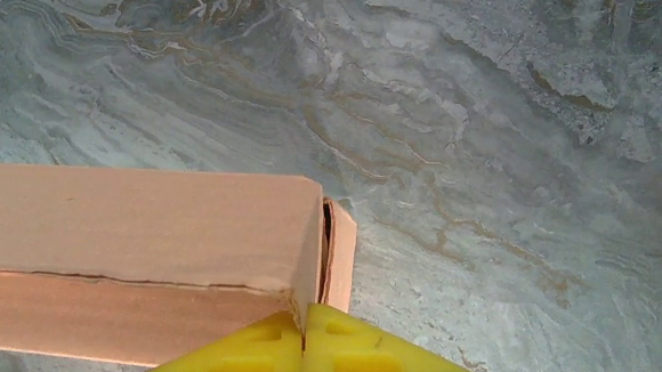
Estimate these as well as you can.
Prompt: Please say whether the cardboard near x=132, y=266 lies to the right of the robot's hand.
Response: nope

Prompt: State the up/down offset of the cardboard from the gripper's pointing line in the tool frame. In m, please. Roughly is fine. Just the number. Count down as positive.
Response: -0.02

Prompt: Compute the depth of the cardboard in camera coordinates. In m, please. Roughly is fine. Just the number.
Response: 0.08

